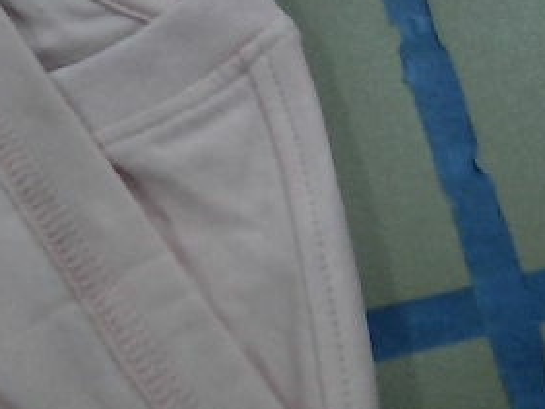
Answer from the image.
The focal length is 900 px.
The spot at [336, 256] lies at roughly 0.17 meters from the camera.
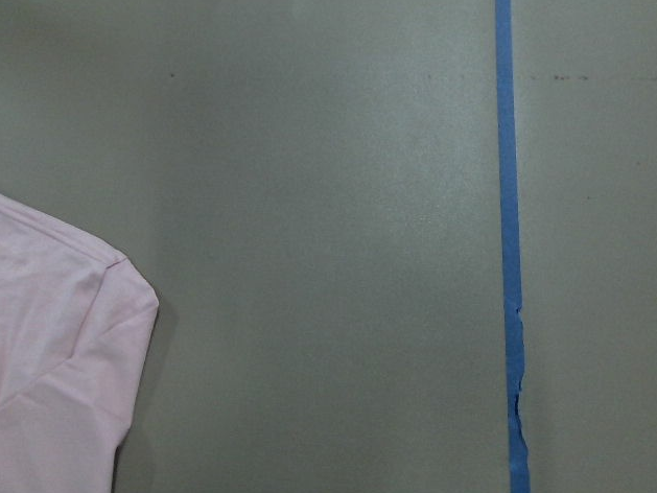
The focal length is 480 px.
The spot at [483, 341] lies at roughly 0.26 meters from the camera.
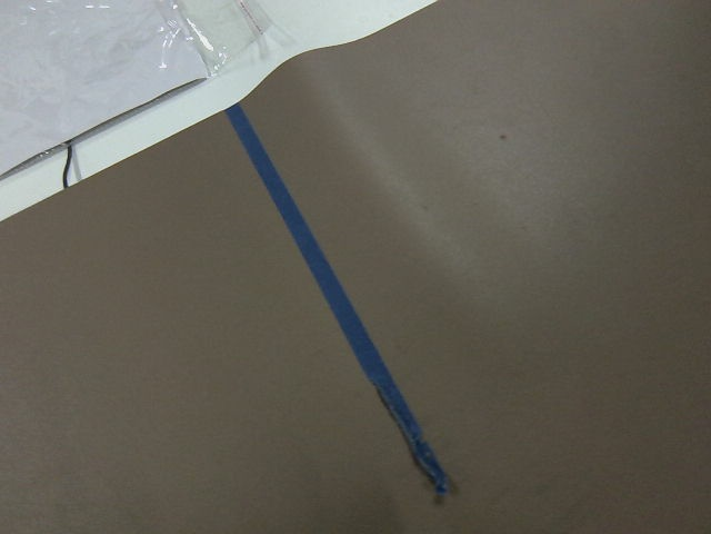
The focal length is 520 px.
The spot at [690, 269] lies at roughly 0.23 meters from the camera.
